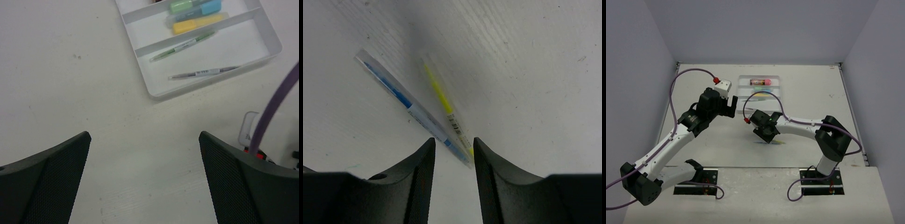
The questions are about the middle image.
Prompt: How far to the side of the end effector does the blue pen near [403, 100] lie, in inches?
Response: 1.7 inches left

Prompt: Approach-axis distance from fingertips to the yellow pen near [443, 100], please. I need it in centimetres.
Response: 3.1 centimetres

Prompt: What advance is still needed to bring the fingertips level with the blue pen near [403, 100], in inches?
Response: 1.1 inches

